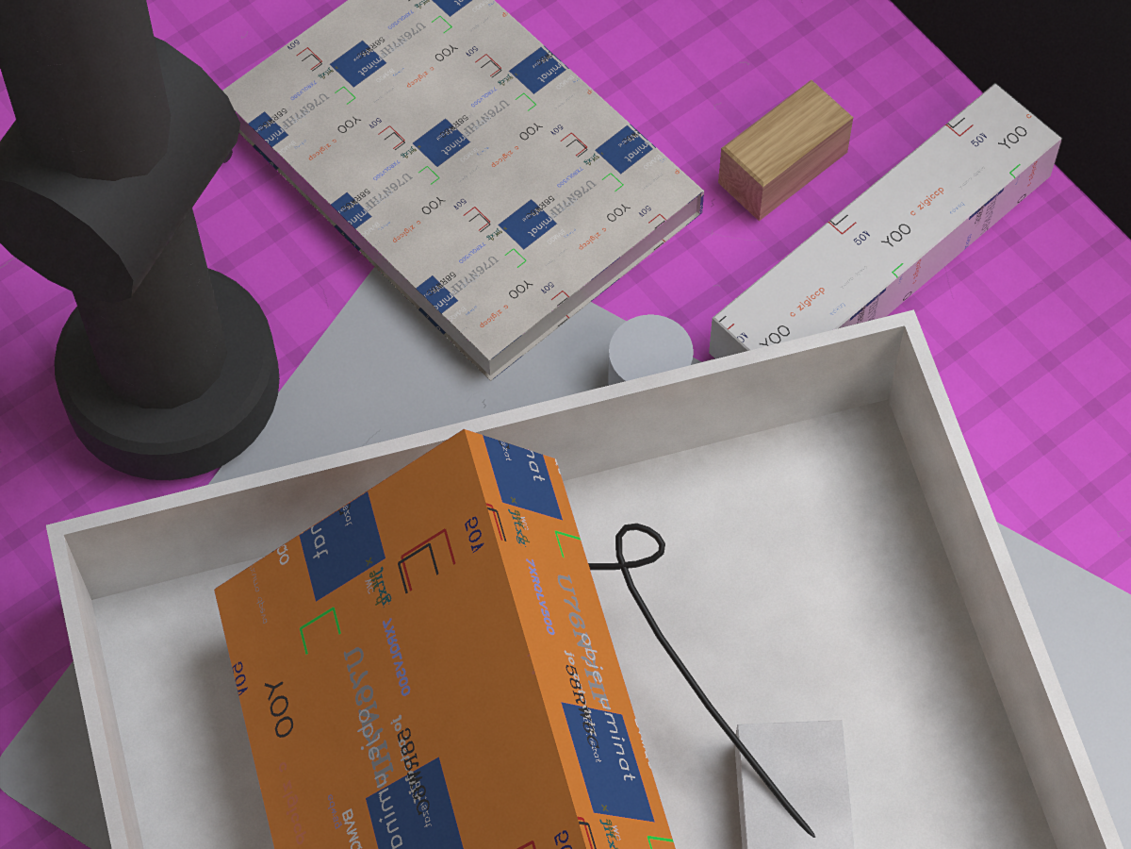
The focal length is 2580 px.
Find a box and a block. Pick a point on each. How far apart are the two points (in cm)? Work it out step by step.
Box: pixel (897, 229), depth ≈ 123.8 cm
Block: pixel (785, 150), depth ≈ 126.2 cm
Offset across the image ≈ 6.6 cm
Depth offset = 126.2 - 123.8 = 2.4 cm
Distance = sqrt(offset across the image^2 + depth offset^2) = sqrt(6.6^2 + 2.4^2) = 7.0 cm
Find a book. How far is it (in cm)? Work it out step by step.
Position in the image: (464, 165)
Opposite edges: (324, 17), (603, 292)
Span in pixels = sqrt((603 - 324)^2 + (292 - 17)^2) = 392 px
Physical span ≈ 20.7 cm
Depth = focal length * physical span / span in pixels = 2580 * 20.7 / 392 = 136.2 cm
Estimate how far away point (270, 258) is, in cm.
127.6
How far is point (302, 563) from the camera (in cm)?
110.8
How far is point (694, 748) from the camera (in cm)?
115.4
